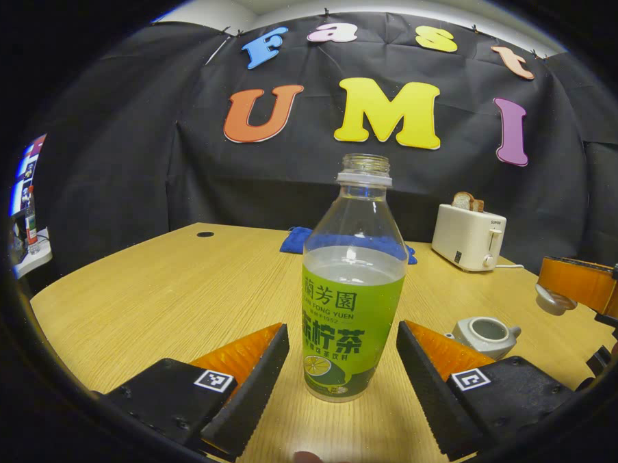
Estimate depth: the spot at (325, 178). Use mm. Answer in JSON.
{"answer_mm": 651}
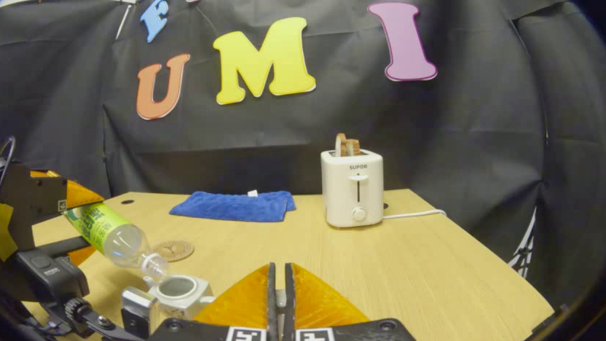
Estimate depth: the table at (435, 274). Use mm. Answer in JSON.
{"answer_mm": 279}
